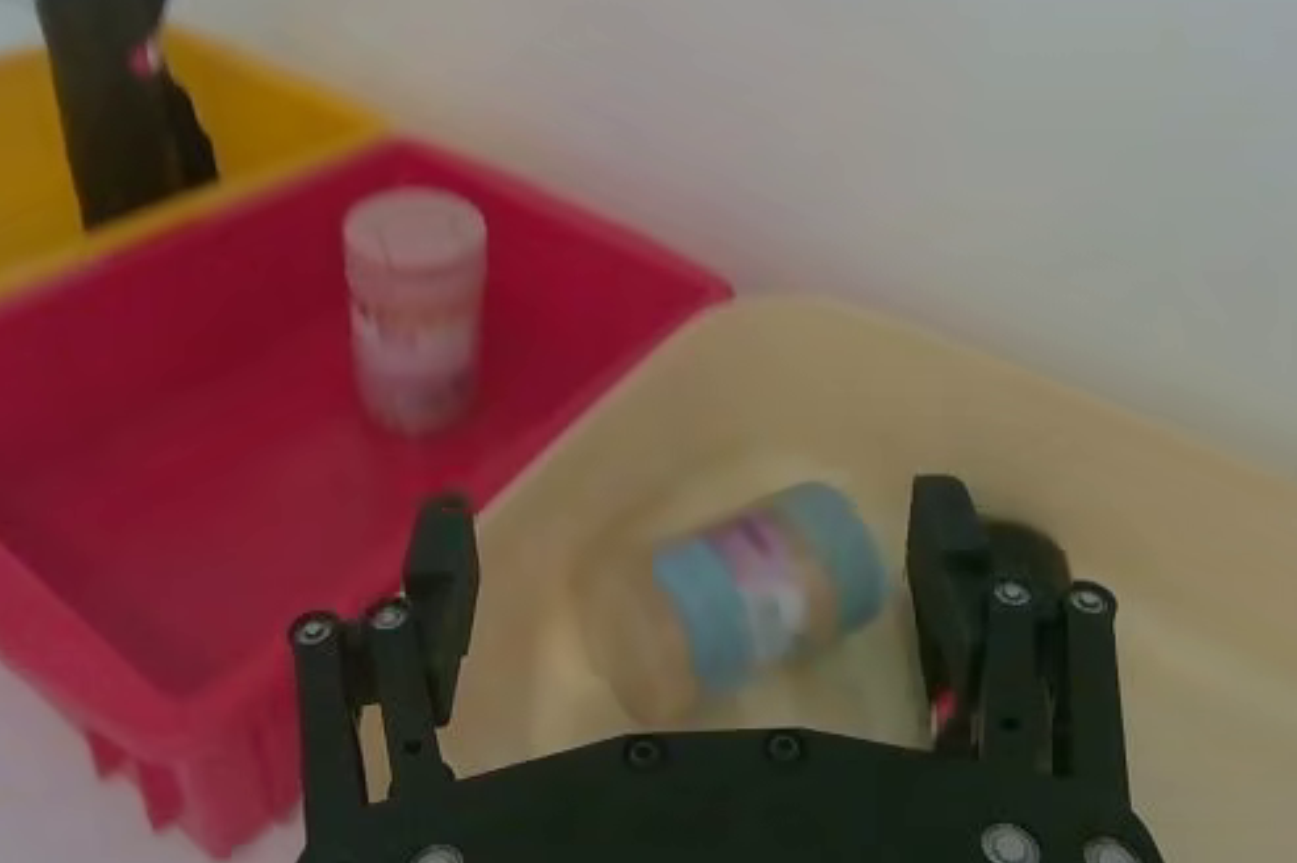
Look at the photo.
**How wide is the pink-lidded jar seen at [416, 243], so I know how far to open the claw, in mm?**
Close to 44 millimetres.

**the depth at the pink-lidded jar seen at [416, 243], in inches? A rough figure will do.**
Looks like 14 inches.

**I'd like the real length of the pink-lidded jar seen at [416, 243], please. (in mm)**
It's 89 millimetres long.

